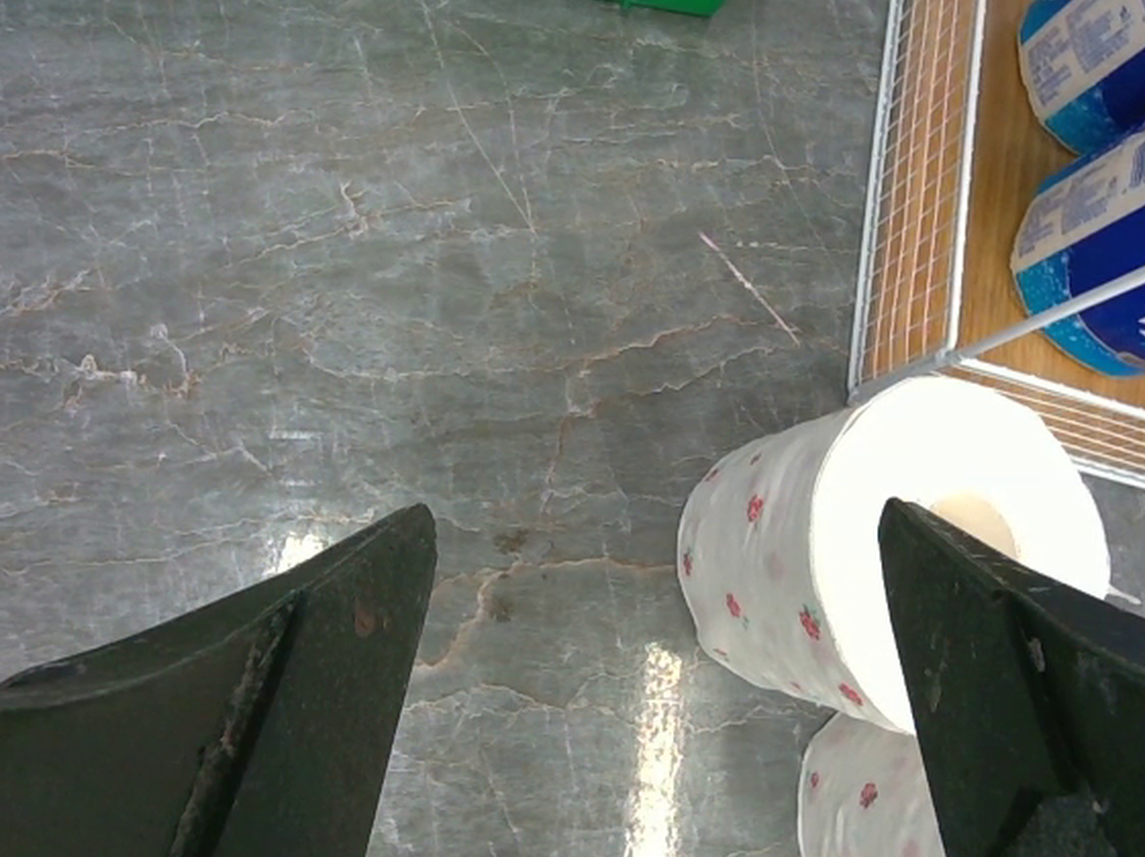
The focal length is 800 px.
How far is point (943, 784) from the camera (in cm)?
11.5
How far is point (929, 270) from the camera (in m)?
0.330
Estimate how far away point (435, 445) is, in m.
0.312
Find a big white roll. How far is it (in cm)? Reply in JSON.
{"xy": [868, 829], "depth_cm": 28.1}
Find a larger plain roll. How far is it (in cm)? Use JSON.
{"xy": [782, 582], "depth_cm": 24.2}
